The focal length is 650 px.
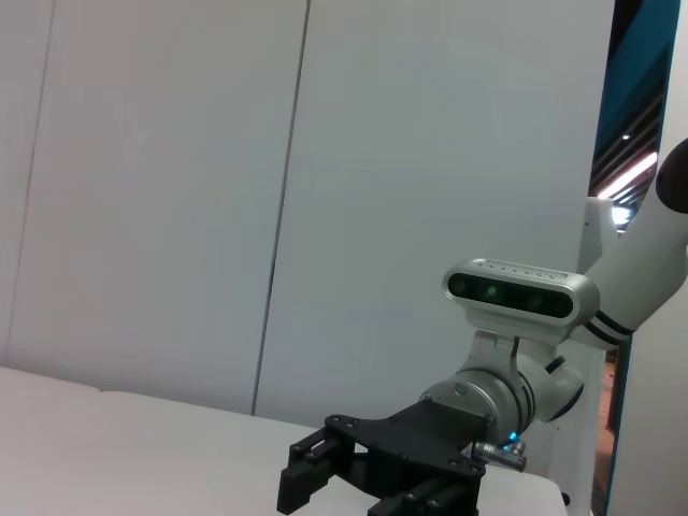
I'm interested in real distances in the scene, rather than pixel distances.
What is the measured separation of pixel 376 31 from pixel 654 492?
71.40 inches

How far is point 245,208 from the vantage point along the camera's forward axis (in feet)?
2.870

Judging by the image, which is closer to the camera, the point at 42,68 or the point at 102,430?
the point at 102,430

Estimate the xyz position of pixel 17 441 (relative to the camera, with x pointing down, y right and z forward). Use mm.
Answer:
(170, -302, 628)

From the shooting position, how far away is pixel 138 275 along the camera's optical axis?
0.907 m

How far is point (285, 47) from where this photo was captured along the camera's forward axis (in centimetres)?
86.4

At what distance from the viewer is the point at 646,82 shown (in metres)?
3.392

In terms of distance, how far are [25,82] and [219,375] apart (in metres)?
0.504

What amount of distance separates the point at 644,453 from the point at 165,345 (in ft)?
5.583

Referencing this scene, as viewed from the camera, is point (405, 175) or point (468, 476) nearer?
point (468, 476)

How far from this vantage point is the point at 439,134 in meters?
0.819

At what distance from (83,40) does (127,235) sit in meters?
0.282

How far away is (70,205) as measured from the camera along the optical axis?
92.9cm

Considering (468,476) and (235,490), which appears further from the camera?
(235,490)

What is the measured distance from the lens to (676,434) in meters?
2.013

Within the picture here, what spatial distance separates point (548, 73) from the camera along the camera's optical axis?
2.597 feet

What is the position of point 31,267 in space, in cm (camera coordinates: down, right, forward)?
(0.7, -43.4, 94.1)

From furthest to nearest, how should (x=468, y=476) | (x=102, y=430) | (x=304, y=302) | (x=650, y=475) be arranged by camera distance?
1. (x=650, y=475)
2. (x=304, y=302)
3. (x=102, y=430)
4. (x=468, y=476)

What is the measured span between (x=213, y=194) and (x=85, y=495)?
456mm

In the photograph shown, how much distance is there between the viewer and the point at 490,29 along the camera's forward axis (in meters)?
0.807

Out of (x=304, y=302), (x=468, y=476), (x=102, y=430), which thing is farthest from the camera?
(x=304, y=302)

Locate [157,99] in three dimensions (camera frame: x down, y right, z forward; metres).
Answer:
(-0.223, -0.245, 0.902)

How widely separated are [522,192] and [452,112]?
133mm
